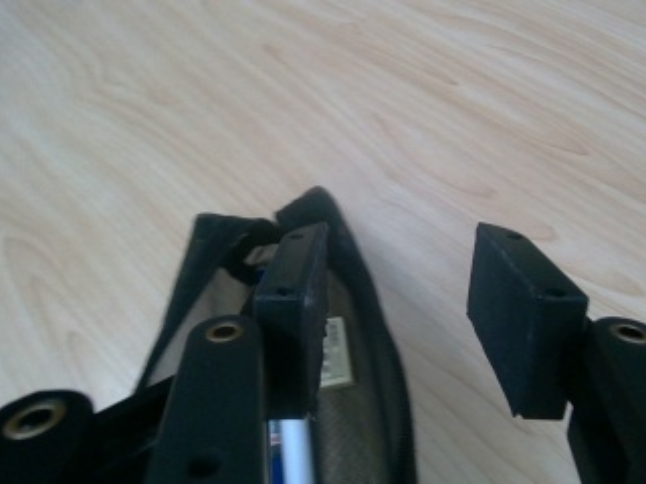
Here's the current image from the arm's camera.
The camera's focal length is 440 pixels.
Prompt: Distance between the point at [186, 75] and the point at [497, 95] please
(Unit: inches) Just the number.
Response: 9.1

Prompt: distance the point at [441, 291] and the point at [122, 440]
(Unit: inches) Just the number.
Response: 7.4

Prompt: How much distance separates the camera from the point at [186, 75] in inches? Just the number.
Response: 13.5

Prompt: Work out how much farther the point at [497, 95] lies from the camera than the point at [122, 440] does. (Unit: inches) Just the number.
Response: 8.9

